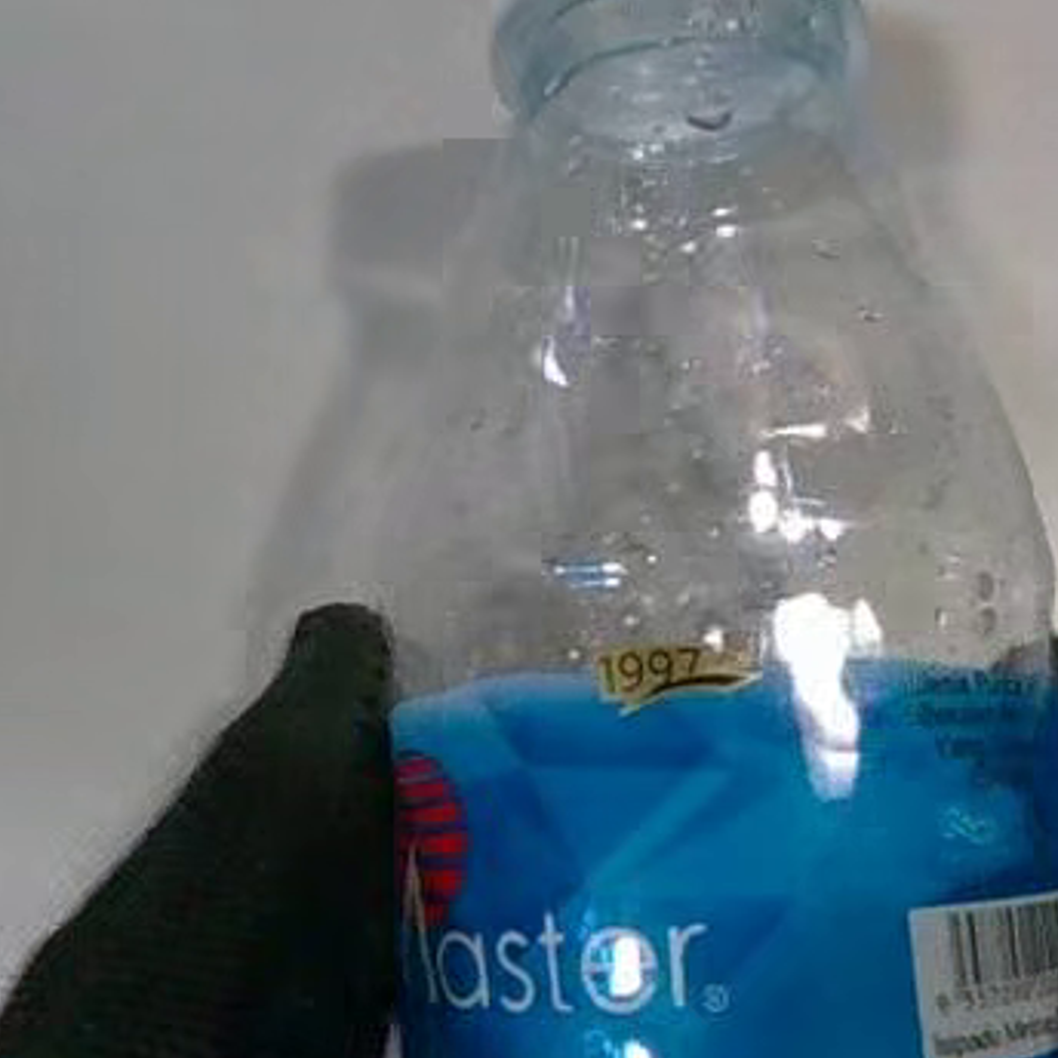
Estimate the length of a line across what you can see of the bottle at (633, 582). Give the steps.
True span ≈ 4.6 cm
Endpoints: (386, 587), (1050, 575)
Span in the image = √((1050 - 386)² + (587 - 575)²) = 664 px
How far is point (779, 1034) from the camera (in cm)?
6.9
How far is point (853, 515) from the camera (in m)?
0.081
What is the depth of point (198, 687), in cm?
12.1
